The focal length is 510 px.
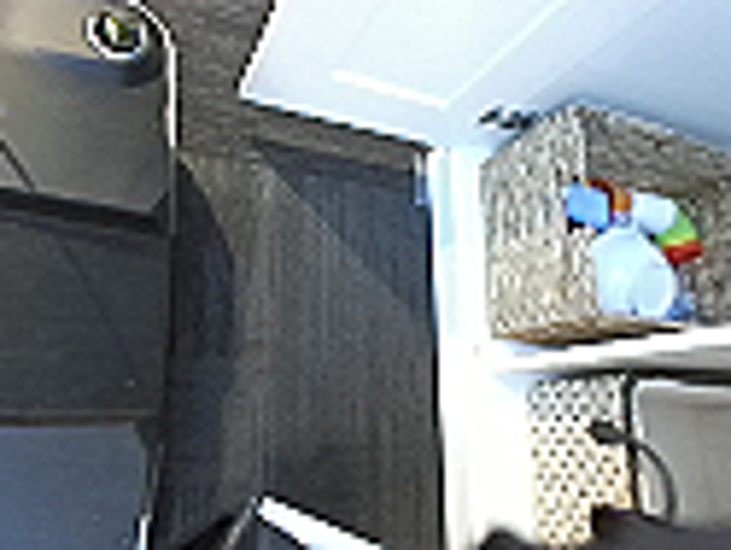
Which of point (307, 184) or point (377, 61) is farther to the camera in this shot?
point (307, 184)

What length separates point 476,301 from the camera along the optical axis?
2.819 feet

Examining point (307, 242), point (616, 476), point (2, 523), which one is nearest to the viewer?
point (2, 523)

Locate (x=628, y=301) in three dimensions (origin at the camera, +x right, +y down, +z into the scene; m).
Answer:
(0.416, 0.042, 0.831)

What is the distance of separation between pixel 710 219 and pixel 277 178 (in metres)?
0.79

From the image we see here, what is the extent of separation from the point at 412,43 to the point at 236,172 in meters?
0.34

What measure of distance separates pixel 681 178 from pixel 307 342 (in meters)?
0.71

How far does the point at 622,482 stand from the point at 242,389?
0.53 m

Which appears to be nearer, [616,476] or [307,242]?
[616,476]

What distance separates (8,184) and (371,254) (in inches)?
22.41

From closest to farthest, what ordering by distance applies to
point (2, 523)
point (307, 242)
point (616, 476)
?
1. point (2, 523)
2. point (616, 476)
3. point (307, 242)

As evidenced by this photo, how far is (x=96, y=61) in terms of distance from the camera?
0.47 meters

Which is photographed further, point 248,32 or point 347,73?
point 248,32

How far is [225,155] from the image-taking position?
0.82 meters

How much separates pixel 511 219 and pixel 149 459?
0.62 metres

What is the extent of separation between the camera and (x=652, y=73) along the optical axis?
0.74 meters

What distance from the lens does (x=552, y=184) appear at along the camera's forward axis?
752 mm

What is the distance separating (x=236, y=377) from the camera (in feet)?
2.42

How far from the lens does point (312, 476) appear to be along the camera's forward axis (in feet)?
2.46

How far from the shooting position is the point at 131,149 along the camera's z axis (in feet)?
1.57

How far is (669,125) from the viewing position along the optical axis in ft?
2.87

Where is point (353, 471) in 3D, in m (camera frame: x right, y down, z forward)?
(-0.018, 0.301, 0.781)

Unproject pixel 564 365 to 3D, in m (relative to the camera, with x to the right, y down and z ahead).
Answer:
(0.267, 0.122, 0.702)
